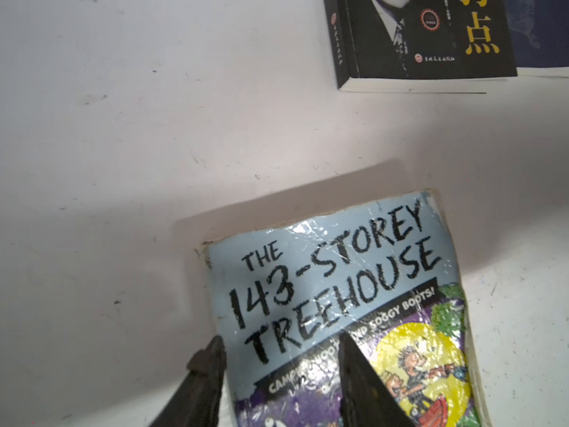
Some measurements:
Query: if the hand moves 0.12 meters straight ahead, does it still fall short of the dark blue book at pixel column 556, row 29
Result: Yes
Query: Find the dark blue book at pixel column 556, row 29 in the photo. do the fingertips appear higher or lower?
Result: Lower
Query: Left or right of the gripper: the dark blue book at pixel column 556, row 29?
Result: Right
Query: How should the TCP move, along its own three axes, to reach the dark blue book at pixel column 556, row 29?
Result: 0.260 meters to the right, 0.129 meters up, 0.207 meters forward
